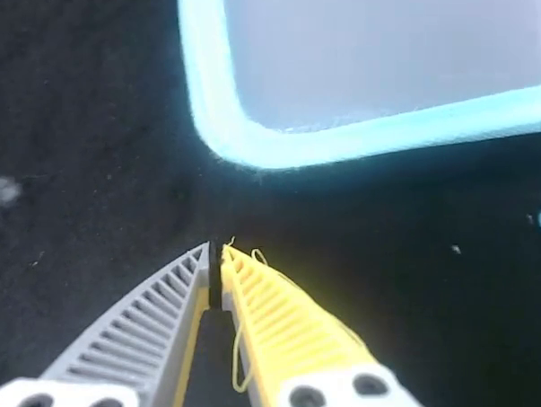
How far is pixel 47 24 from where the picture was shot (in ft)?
0.654

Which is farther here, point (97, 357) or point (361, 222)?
point (361, 222)

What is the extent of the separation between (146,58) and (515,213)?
16.7cm

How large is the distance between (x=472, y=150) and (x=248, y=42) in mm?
103

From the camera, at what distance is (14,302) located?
0.565 feet

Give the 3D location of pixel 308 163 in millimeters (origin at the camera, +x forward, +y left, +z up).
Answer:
(163, -15, 16)

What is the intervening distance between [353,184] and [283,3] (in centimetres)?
8.8

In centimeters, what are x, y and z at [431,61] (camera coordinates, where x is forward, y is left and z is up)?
(16.7, -6.5, 5.8)

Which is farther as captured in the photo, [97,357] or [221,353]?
[221,353]

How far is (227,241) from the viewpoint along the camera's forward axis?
0.539ft

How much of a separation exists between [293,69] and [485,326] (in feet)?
0.408

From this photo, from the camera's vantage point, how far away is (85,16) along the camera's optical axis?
0.197 m

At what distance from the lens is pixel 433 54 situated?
6.58 inches

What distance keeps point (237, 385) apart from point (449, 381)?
7.5cm

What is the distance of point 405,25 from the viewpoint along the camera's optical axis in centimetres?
17.1

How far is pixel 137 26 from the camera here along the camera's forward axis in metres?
0.192

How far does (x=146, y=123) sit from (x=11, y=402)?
132 millimetres

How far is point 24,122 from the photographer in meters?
0.189

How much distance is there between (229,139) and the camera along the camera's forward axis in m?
0.169

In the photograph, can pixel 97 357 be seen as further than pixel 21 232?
No

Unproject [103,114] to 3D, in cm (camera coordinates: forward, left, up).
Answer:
(18.5, 7.6, 4.0)
